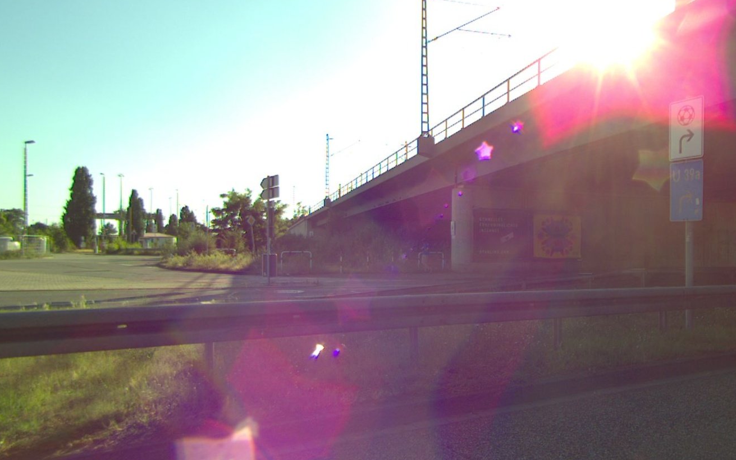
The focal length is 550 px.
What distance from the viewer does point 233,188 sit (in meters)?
56.5

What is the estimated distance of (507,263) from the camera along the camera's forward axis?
3110 cm

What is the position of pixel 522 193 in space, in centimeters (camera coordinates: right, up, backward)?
(907, 207, -3155)

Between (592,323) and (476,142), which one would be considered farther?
(476,142)

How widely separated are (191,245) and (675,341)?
34.6 m

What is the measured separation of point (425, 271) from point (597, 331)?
20.0 m

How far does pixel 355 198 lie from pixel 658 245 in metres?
34.4

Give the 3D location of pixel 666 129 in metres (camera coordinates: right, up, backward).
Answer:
(4.77, 1.55, -8.43)

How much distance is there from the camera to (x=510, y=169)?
2725 cm

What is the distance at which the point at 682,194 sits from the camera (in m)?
36.3

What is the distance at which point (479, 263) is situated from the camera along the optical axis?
3039 cm

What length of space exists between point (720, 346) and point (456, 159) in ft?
81.2

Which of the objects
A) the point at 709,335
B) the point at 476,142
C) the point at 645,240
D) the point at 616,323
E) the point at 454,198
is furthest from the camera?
the point at 645,240

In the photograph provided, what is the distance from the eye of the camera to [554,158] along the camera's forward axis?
2354 centimetres

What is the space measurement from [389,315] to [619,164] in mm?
23490

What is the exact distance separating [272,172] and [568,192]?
20707mm

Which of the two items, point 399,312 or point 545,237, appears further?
point 545,237

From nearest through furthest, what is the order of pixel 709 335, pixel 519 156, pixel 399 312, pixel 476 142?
pixel 399 312
pixel 709 335
pixel 519 156
pixel 476 142

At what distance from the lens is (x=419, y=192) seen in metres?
42.0

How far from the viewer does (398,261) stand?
1201 inches

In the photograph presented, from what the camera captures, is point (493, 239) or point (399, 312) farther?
point (493, 239)

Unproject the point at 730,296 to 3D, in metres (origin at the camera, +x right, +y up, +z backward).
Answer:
(5.19, -0.91, -7.44)

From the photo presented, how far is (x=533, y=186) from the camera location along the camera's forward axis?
32005 mm
